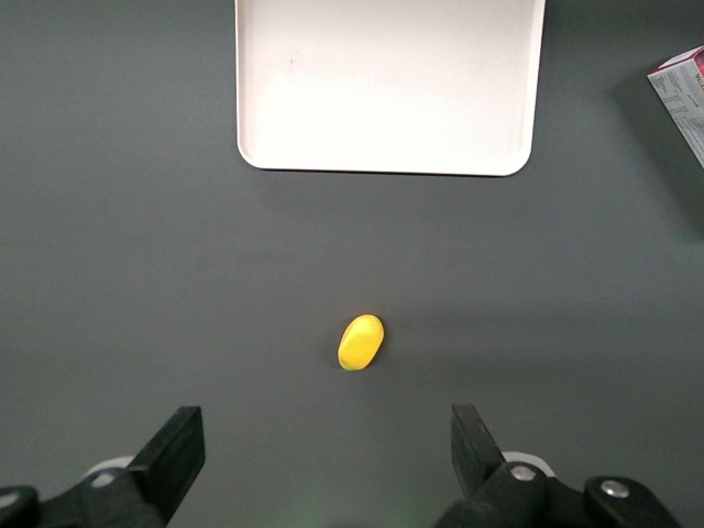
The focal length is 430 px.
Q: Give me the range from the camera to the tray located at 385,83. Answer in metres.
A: 0.54m
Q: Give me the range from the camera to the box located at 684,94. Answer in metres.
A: 0.49m
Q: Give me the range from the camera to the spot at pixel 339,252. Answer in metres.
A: 0.58m
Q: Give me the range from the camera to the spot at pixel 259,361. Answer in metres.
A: 0.62m
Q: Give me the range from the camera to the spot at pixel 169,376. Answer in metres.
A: 0.63m
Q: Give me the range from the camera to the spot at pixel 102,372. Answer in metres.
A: 0.64m
